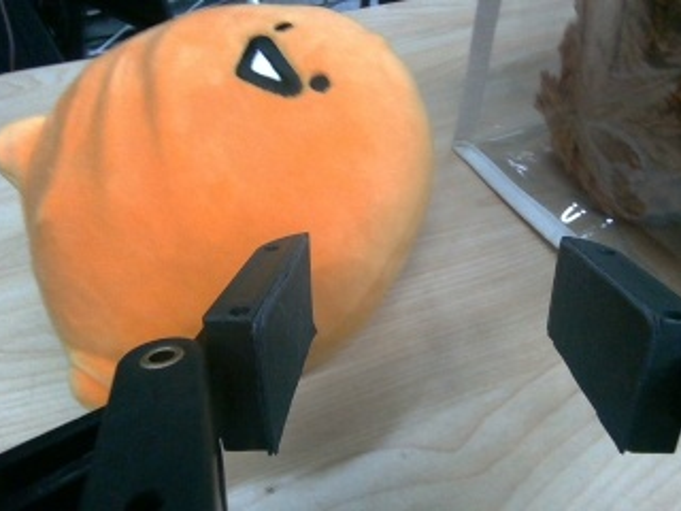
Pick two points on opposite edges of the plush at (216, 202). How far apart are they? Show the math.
Physical span: about 12.0 cm
Edge pixels: (34, 265), (428, 129)
Span in pixels = sqrt((428 - 34)^2 + (265 - 129)^2) = 417 px
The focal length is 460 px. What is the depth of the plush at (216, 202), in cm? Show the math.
Depth = focal length * physical span / span in pixels = 460 * 12.0 / 417 = 13.2 cm
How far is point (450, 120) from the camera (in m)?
0.293
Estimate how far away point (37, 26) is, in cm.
110.4
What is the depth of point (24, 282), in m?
0.215
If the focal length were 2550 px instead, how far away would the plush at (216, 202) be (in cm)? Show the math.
Depth = focal length * physical span / span in pixels = 2550 * 12.0 / 417 = 73.4 cm
